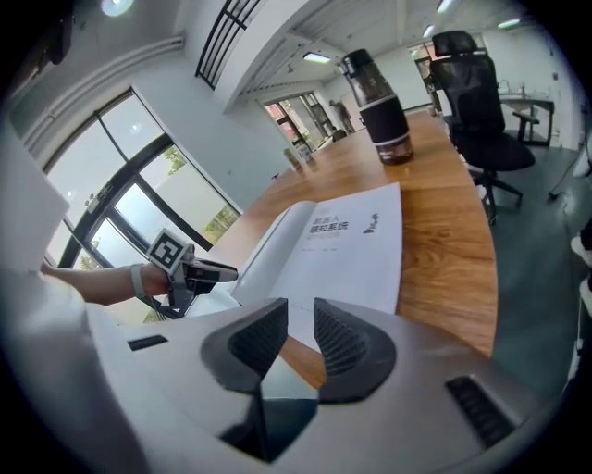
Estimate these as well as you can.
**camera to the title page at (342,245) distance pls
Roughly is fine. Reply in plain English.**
The title page at (342,245) lies at roughly 20 cm from the camera.

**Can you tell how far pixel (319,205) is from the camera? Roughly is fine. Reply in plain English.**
The camera sees pixel (319,205) at a depth of 32 cm.

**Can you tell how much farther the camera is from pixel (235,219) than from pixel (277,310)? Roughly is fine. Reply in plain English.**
The front-to-back separation from pixel (277,310) back to pixel (235,219) is 295 cm.

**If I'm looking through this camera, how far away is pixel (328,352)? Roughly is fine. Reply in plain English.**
From where the picture was taken, pixel (328,352) is about 8 cm away.

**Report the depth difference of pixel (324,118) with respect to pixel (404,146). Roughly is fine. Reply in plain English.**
The depth gap between pixel (404,146) and the farther pixel (324,118) is 489 cm.

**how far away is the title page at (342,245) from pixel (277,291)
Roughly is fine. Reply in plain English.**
The title page at (342,245) lies at a distance from pixel (277,291) of about 13 cm.

